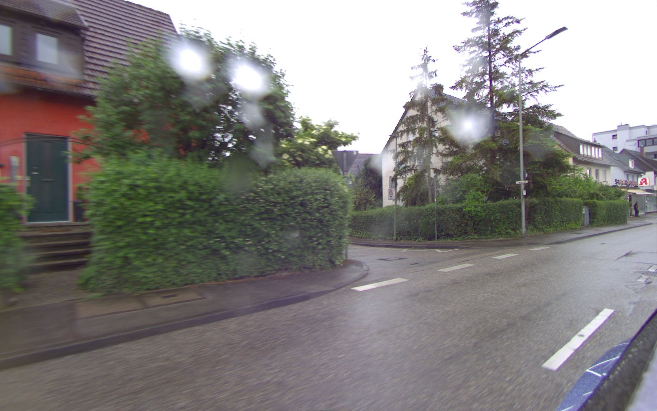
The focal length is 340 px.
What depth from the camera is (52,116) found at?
879cm

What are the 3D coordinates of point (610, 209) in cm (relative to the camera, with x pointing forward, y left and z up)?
(2457, -2074, -55)

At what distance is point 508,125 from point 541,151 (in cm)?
198

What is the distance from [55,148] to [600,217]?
2954 centimetres

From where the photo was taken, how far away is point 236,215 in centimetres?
638

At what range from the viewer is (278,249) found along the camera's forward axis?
277 inches

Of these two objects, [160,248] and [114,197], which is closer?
[114,197]

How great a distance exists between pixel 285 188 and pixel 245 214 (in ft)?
3.34

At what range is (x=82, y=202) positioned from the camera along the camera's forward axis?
18.1ft

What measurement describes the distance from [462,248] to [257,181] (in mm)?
10015

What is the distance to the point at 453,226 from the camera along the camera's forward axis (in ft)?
53.5

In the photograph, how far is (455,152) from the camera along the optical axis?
21.4 meters

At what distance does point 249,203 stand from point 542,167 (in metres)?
16.3

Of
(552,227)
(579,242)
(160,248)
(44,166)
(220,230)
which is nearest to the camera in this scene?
(160,248)

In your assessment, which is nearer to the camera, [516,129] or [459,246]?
[459,246]

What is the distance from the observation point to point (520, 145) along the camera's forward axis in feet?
59.7

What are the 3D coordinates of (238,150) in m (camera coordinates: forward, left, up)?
(7.17, 1.81, 1.04)

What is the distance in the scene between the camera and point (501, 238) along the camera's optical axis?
15.4m

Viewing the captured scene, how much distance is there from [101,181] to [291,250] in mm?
3647

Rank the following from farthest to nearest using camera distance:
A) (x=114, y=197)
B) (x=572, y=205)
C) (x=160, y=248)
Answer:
(x=572, y=205)
(x=160, y=248)
(x=114, y=197)

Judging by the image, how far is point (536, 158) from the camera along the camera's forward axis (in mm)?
17632

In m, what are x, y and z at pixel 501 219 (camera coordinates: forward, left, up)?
(15.67, -8.17, -0.77)

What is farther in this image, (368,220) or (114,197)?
(368,220)
